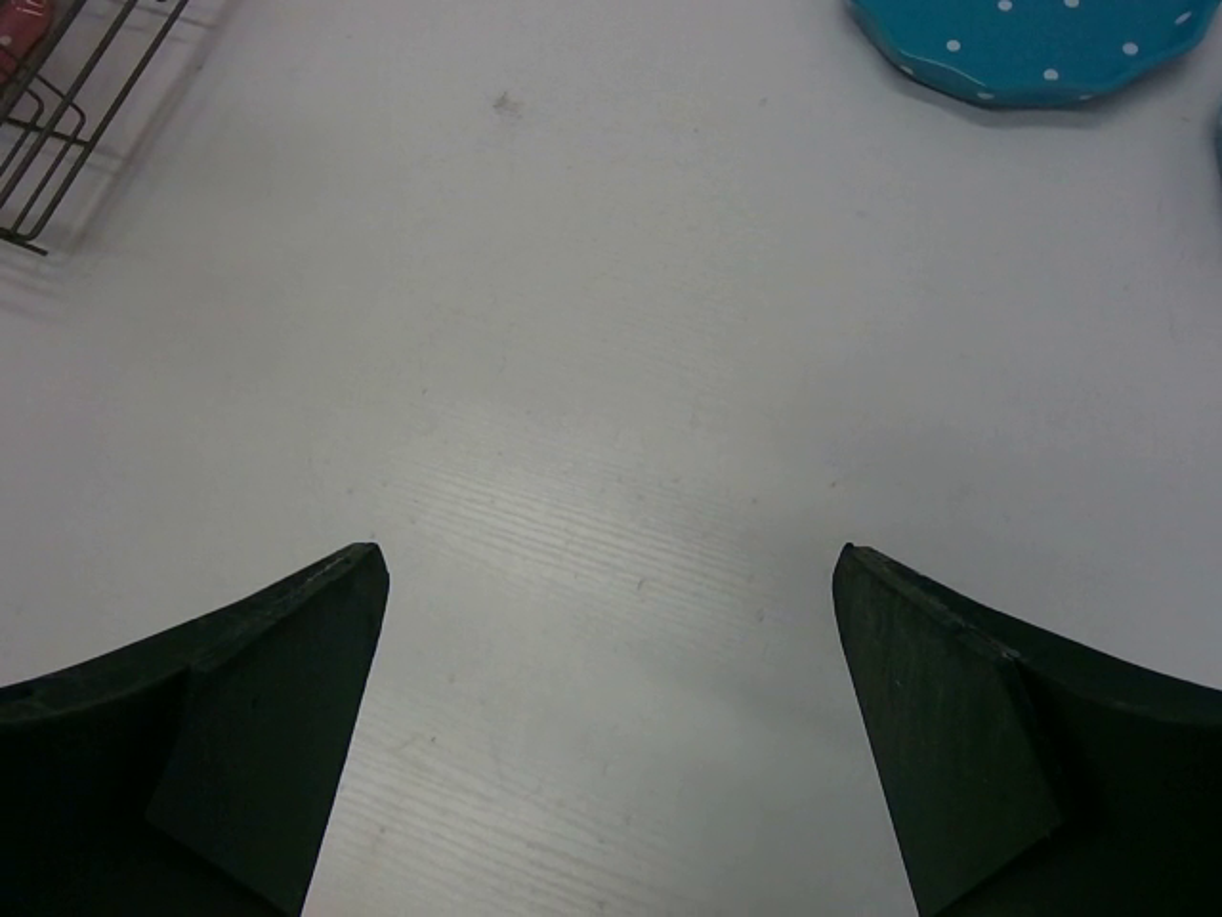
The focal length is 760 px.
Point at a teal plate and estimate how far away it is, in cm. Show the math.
Pixel: (1039, 41)
Endpoints: (883, 54), (1184, 54)
Size in pixels = 1184 - 883 = 301 px
True size ~ 14.2 cm
Depth = focal length * true size / size in pixels = 760 * 14.2 / 301 = 35.9 cm
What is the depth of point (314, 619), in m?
0.12
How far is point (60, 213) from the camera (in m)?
0.42
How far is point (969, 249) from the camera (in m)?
0.36
